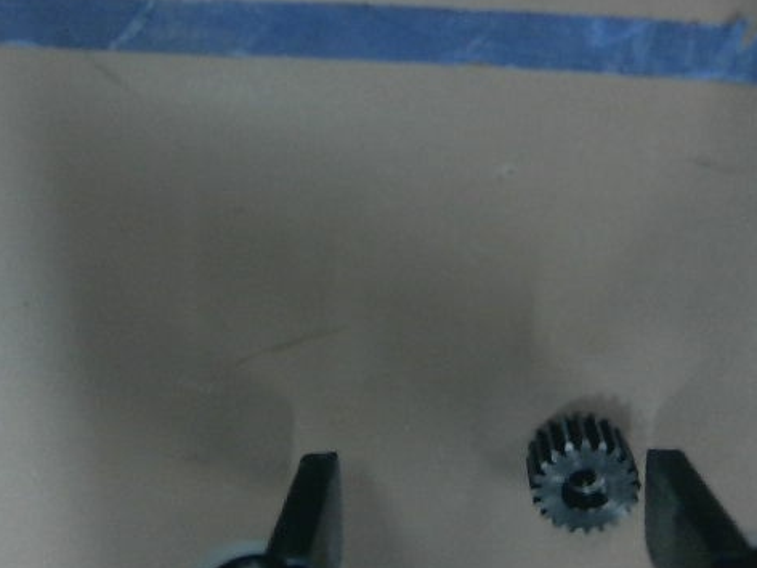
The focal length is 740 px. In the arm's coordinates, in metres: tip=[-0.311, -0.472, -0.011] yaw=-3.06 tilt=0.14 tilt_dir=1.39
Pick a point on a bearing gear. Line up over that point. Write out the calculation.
Bearing gear: at (582, 474)
Spot straight below the gripper: (490, 486)
Error right in the picture: about 0.019 m
Error up in the picture: about 0.008 m
Picture right, in the arm's axes = (cos(yaw), sin(yaw)) = (cos(-3.06), sin(-3.06)) = (-0.997, -0.082)
Picture up, in the arm's axes = (-sin(yaw), cos(yaw)) = (0.082, -0.997)
Move = error right * picture right + error up * picture up = 0.019 * (-0.997, -0.082) + 0.008 * (0.082, -0.997) = (-0.018, -0.010) m
Goal = tip + move = (-0.311, -0.472) + (-0.018, -0.010) = (-0.329, -0.482) m
Length of the move = sqrt((-0.018)^2 + (-0.010)^2) = 0.021 m
Lined up before moving (within 0.02 m)? 0.021 >= 0.02, so no
